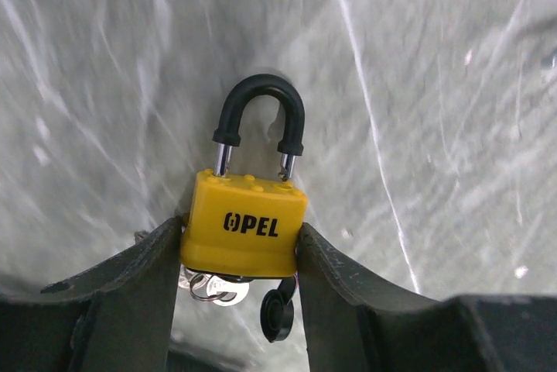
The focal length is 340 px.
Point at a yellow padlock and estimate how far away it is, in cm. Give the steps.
Location: (247, 211)
Edge pixels: (235, 276), (269, 74)
Span in the image = sqrt((269 - 235)**2 + (276 - 74)**2) = 205 px
Real span ~ 7.7 cm
Depth = focal length * real span / span in the image = 340 * 7.7 / 205 = 12.8 cm
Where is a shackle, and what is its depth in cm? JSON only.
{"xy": [264, 84], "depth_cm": 12.4}
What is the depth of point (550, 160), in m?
0.19
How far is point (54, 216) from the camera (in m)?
0.14
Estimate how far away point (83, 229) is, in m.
0.14
